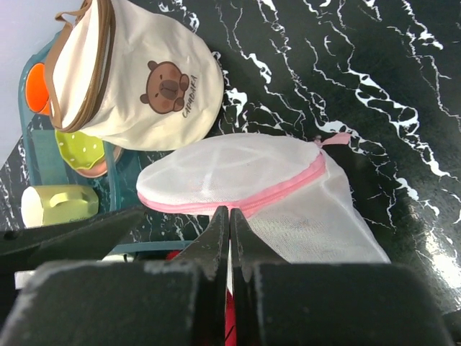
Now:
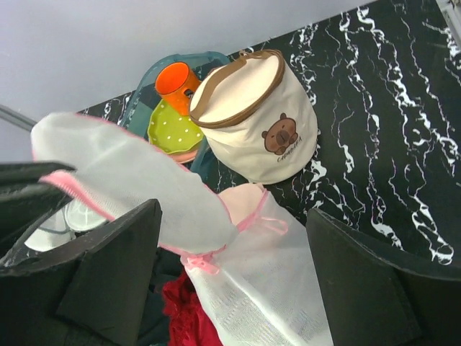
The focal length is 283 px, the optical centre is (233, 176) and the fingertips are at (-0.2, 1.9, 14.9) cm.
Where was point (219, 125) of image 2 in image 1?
[78, 123]
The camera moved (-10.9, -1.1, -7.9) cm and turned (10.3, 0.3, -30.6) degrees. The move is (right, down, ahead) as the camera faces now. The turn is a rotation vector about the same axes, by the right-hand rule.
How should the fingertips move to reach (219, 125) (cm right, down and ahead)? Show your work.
Same point in image 1: (78, 123)
Lens distortion: small
Without the rotation = (78, 123) rotated by (-10.3, -0.3, 30.6) degrees = (116, 103)
Parallax in x = 116 - 219 = -103 px
Pixels from centre = 116 - 233 = -117 px
Depth = (focal length * move right - pixels from centre * move ahead) / parallax = (283 * (-10.9) - (-117) * (-7.9)) / (-103) = (-3084.7 - 924.3) / (-103) = -4009 / (-103) = 38.9 cm
Right of the camera = (x - centre x) * depth / focal length = (219 - 233) * 38.9 / 283 = -1.9 cm
Down from the camera = (y - centre y) * depth / focal length = (125 - 176) * 38.9 / 283 = -7.0 cm
From the fingertips = (right, down, depth) - fingertips = (-1.9, -7.0, 38.9) - (-0.2, 1.9, 14.9) = (-1.7, -8.9, 24.0) cm
Would the fingertips close on that exact spot? no
